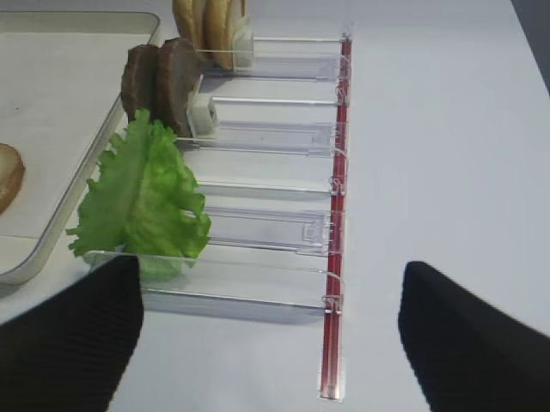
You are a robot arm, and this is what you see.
Taking the gripper as zero, is the red strip's sideways error toward the camera's right or left?
A) right
B) left
-> A
Suppose the gripper grabbed at its current spot and missed the lettuce; from the camera's view, was the miss to the right or left of the lettuce?
A) right
B) left
-> A
If the image centre were the origin and the x-axis pointed right, would the lettuce's x value be negative or positive?
A) negative
B) positive
-> A
